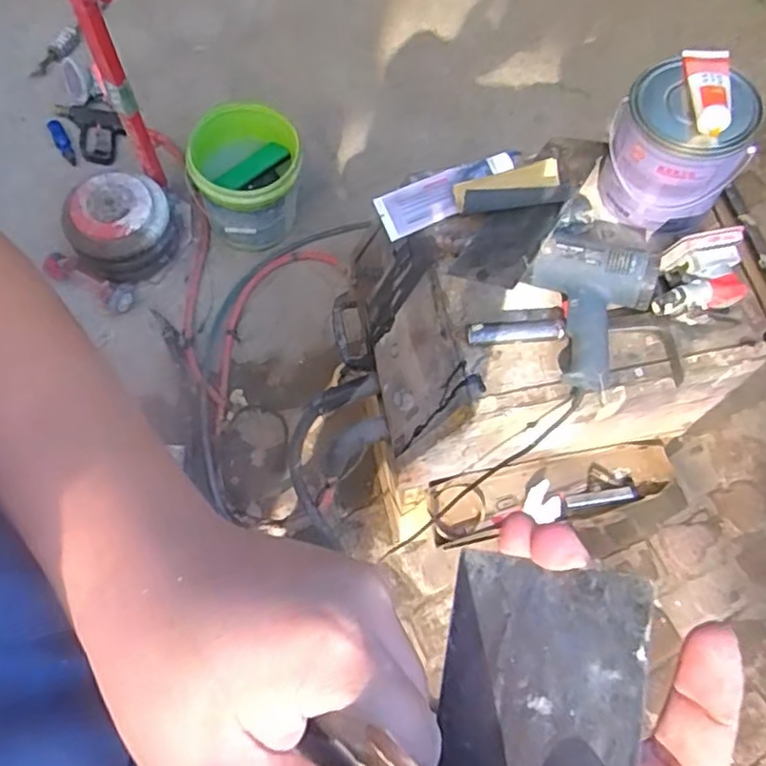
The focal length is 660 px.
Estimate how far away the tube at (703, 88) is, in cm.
78.1
